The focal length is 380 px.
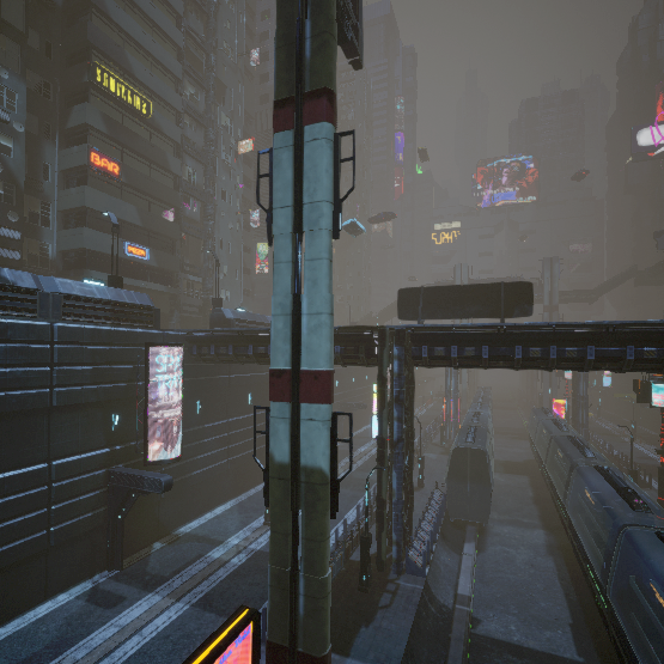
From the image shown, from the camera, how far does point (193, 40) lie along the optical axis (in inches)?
1610

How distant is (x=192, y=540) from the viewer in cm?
2143

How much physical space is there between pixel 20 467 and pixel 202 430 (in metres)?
10.2

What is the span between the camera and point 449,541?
22829 mm

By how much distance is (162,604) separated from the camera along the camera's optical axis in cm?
1576

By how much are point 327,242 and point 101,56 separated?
30487 mm

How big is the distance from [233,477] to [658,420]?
59407mm

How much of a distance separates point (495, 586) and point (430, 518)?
509cm

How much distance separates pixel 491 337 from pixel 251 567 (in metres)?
16.1

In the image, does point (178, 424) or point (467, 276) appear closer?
point (178, 424)

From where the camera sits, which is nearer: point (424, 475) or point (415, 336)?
point (415, 336)

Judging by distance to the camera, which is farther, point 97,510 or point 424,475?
point 424,475

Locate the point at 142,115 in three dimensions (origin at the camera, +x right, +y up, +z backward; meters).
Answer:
(-15.61, 17.80, -32.83)

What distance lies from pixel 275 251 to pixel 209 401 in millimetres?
16084

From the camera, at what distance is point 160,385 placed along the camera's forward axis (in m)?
21.8

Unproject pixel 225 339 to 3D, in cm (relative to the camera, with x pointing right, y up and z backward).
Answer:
(-619, -49, -2241)

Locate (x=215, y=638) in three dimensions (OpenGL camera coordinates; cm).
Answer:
(-237, -628, -755)

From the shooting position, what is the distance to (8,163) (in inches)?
994

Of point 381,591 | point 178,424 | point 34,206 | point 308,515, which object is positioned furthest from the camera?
point 34,206

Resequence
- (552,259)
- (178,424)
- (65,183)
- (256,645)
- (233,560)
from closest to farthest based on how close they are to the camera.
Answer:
(256,645) → (233,560) → (178,424) → (65,183) → (552,259)

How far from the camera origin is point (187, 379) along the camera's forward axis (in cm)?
2369

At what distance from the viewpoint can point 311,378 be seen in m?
12.2

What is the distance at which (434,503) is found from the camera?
25581mm
